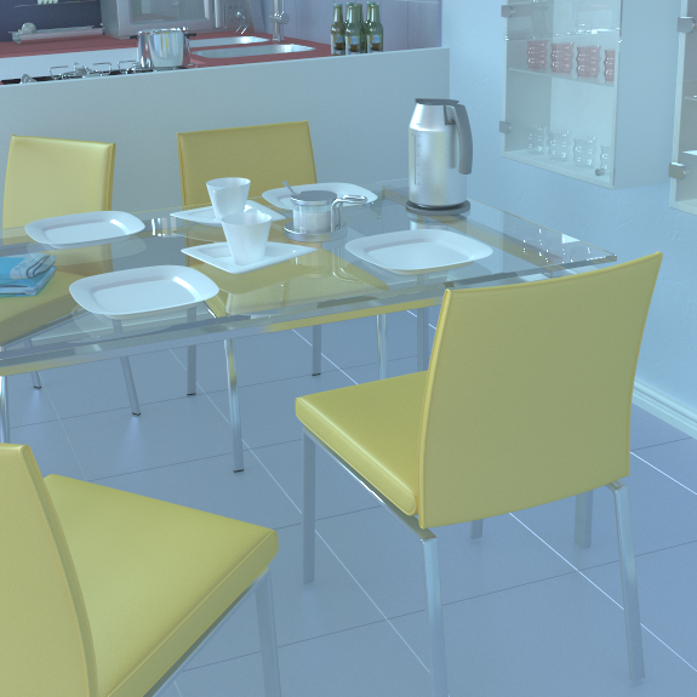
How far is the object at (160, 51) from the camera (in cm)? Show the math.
Endpoints: (137, 48), (190, 48)
Real span ≈ 15.9 cm
Span in the image = 190 - 137 = 53 px
Focal length ≈ 1070 px
Distance from the camera = focal length × real span / span in the image = 1070 × 15.9 / 53 = 321.0 cm
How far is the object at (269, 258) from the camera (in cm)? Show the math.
Endpoints: (181, 251), (315, 250)
Real span ≈ 24.2 cm
Span in the image = √((315 - 181)² + (251 - 250)²) = 134 px
Distance from the camera = focal length × real span / span in the image = 1070 × 24.2 / 134 = 193.2 cm
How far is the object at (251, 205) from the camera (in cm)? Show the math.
Endpoints: (170, 214), (285, 218)
Real span ≈ 23.5 cm
Span in the image = √((285 - 170)² + (218 - 214)²) = 115 px
Distance from the camera = focal length × real span / span in the image = 1070 × 23.5 / 115 = 218.7 cm
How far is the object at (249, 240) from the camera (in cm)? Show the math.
Endpoints: (247, 208), (247, 265)
Real span ≈ 10.1 cm
Span in the image = 265 - 208 = 57 px
Distance from the camera = focal length × real span / span in the image = 1070 × 10.1 / 57 = 189.6 cm
